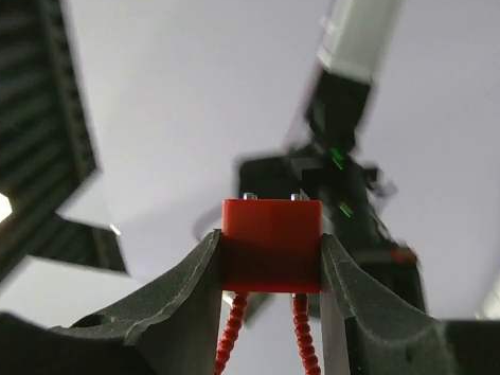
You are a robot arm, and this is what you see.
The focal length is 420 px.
[request] Does the small red block measure less than 1 centimeter from side to side? Write 1 for yes and 0 for no.
[reply] 0
[request] How much distance separates the camera from the small red block? Use a full sentence.
[reply] The scene depth at the small red block is 13.4 centimeters.
